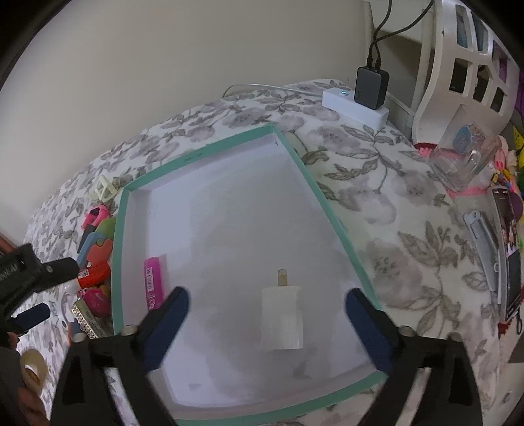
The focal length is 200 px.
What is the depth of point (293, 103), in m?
0.317
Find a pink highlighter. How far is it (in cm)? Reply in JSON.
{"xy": [153, 282], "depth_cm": 17.6}
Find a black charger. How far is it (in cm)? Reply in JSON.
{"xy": [372, 86], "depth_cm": 20.8}
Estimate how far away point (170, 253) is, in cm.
20.2
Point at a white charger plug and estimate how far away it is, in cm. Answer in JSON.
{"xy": [282, 317], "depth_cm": 11.9}
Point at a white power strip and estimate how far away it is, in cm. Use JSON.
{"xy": [355, 104], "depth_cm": 25.3}
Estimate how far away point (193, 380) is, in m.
0.136
